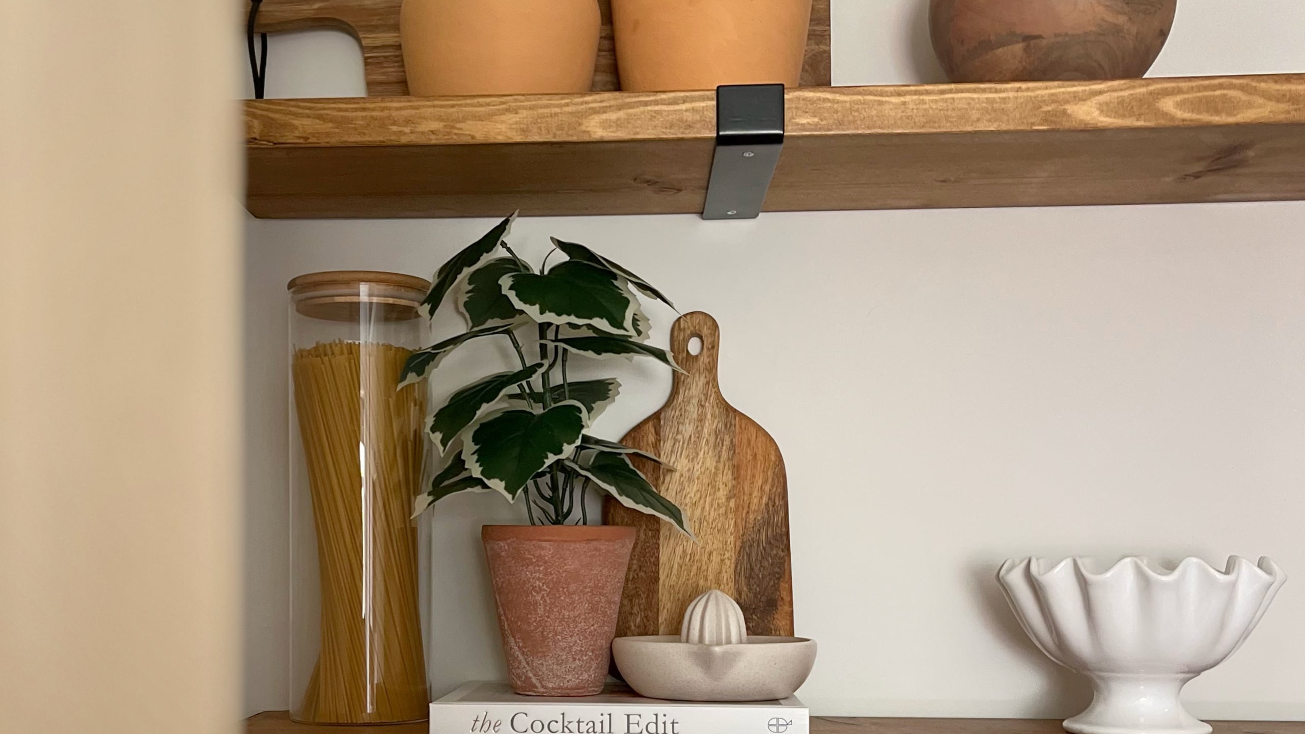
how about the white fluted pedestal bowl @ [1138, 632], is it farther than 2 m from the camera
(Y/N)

N

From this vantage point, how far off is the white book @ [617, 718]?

1.21 m

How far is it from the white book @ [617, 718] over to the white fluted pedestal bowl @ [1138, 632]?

0.34 m

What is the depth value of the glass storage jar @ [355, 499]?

1.28 m

